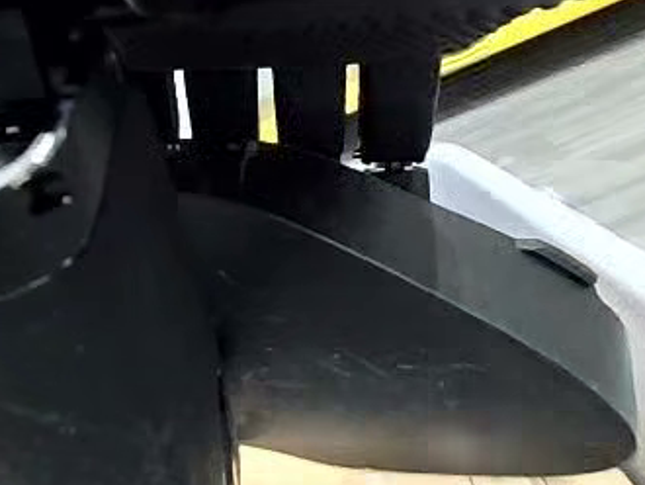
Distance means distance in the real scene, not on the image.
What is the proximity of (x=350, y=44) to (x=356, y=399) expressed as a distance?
0.206ft

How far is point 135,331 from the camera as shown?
0.244 feet

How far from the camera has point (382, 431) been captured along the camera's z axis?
113 millimetres

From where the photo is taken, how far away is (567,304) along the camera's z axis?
11.4cm

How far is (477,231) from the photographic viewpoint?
0.115 m

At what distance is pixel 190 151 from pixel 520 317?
0.204 feet

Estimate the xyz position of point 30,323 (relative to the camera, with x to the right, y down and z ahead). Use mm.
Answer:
(-34, 9, 65)

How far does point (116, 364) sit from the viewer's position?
0.245 feet

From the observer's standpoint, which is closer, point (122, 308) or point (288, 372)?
point (122, 308)

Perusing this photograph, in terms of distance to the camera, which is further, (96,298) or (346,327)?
(346,327)

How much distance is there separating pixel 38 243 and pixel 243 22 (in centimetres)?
3.3

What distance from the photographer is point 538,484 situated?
0.779 ft

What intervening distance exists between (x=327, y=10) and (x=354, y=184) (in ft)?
0.159

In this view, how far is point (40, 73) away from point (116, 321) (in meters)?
0.031

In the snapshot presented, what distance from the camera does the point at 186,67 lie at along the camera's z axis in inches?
2.83

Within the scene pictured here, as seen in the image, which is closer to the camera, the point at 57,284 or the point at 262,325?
the point at 57,284

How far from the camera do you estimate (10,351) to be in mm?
67

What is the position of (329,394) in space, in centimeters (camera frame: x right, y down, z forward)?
(0.1, 2.6, 10.7)

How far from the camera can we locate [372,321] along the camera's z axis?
0.316 feet

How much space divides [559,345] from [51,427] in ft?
0.267

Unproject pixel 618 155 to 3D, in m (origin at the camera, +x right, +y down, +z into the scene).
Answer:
(0.559, -0.172, 1.223)
